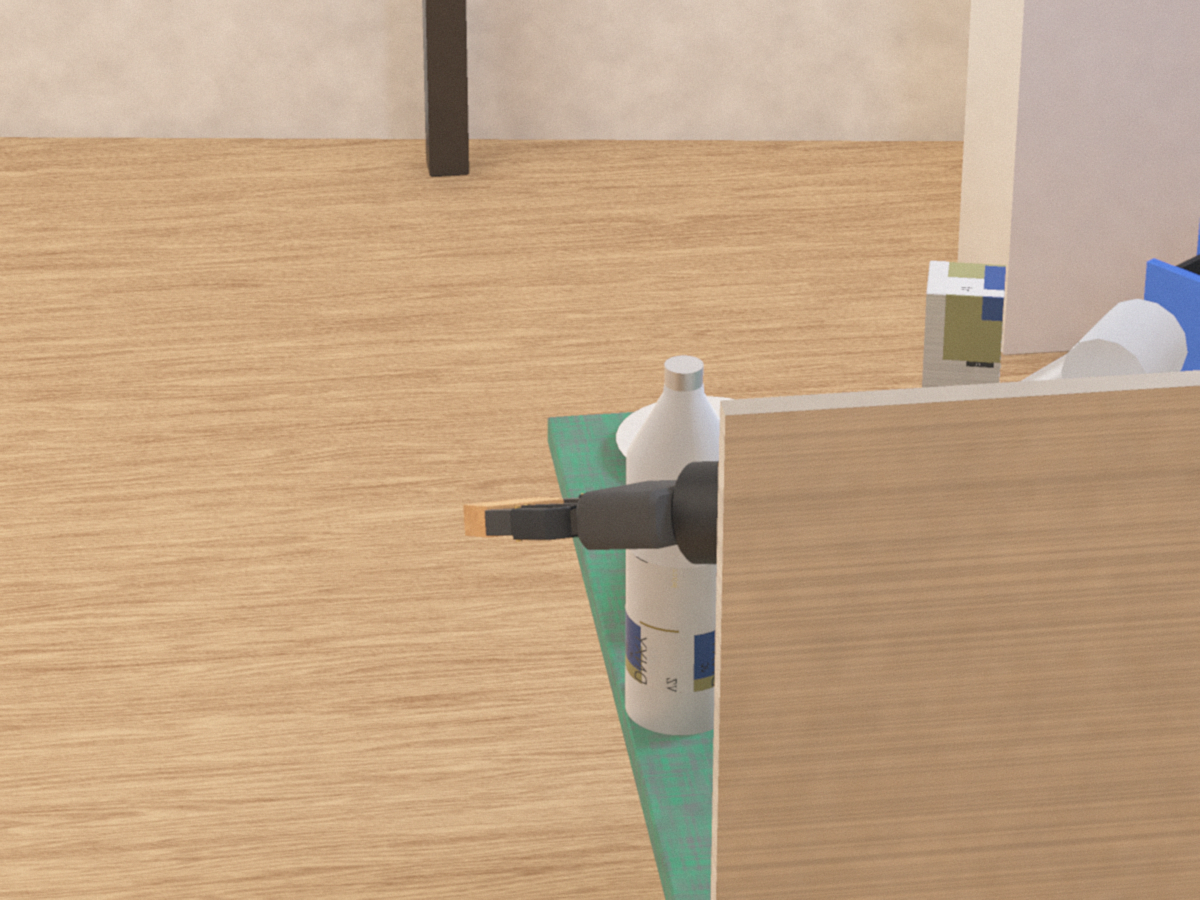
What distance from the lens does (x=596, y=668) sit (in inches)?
166.51

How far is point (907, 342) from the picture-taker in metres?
4.955

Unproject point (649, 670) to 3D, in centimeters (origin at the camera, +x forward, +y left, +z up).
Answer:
(293.4, -3.9, -17.5)

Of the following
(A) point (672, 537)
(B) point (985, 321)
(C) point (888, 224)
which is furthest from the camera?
(C) point (888, 224)

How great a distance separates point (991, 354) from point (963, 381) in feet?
0.120

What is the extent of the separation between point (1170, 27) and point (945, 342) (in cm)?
160.0

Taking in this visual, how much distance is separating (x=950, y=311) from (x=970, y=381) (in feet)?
0.232

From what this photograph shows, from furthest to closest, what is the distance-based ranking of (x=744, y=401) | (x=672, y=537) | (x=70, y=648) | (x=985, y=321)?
1. (x=70, y=648)
2. (x=985, y=321)
3. (x=672, y=537)
4. (x=744, y=401)

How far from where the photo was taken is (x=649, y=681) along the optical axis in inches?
115.69

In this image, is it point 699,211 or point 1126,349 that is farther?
point 699,211

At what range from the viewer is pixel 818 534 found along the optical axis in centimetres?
233.8

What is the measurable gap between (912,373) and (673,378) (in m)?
2.072

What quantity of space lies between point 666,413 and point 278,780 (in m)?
1.306

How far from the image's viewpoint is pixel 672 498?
2.646m

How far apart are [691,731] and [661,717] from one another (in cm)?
2.7

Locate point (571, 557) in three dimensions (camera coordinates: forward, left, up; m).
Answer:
(4.451, 0.034, -0.130)

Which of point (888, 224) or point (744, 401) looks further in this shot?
point (888, 224)

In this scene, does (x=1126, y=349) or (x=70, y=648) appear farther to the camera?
(x=70, y=648)

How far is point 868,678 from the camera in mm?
2395

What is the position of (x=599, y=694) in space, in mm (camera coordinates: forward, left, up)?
(4181, 1, -277)

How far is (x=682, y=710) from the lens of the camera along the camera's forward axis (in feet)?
9.653

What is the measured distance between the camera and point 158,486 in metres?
4.605

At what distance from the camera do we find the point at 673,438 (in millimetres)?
2843
